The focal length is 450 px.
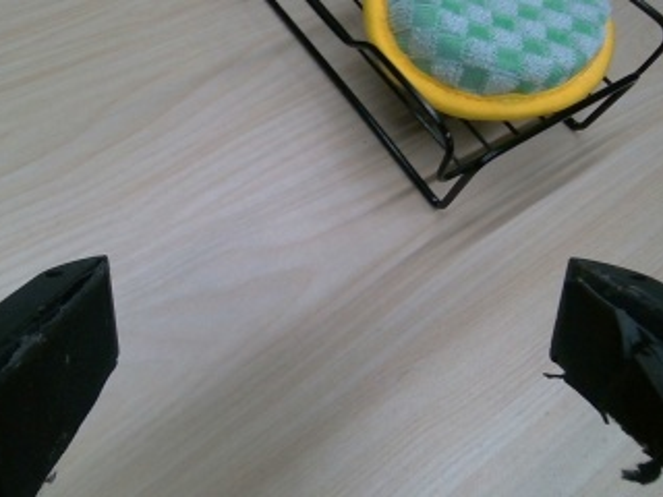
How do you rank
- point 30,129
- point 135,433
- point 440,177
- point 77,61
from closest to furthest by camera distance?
point 135,433 < point 440,177 < point 30,129 < point 77,61

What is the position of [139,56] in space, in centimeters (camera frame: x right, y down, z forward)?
(-10.6, -10.6, 23.9)

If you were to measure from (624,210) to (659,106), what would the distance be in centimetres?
8.7

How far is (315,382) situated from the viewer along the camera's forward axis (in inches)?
7.32

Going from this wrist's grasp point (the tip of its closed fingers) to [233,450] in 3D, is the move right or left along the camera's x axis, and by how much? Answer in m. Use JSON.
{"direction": "left", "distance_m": 0.038}

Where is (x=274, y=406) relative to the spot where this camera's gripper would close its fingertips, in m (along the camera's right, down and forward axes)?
(-0.023, 0.056, 0.065)

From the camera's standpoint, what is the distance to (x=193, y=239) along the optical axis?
20.2 centimetres

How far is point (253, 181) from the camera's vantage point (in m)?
0.219

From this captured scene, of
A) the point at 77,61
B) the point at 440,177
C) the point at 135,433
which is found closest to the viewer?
the point at 135,433

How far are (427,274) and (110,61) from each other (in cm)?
20.1

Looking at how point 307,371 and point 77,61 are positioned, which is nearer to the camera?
point 307,371

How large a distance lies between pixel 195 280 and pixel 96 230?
52 millimetres

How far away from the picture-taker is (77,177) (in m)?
0.204

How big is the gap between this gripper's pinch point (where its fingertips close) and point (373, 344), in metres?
0.091

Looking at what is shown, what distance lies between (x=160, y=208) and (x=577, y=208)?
21.2 cm

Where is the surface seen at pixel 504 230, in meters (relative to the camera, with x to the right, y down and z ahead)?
(0.085, -0.009, 0.232)

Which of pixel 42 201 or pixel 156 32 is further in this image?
pixel 156 32

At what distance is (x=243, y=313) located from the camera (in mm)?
192

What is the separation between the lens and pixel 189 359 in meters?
0.180

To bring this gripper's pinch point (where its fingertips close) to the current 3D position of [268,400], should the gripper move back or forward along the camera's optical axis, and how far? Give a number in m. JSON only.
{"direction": "forward", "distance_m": 0.066}

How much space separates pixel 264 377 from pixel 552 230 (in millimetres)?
161

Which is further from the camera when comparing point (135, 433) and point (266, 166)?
point (266, 166)

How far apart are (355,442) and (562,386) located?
0.096 metres

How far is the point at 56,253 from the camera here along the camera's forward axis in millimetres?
188

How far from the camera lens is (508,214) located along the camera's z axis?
0.237m

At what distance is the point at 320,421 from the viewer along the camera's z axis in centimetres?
18.0

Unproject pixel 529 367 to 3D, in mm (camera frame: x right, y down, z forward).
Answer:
(86, 52, 205)
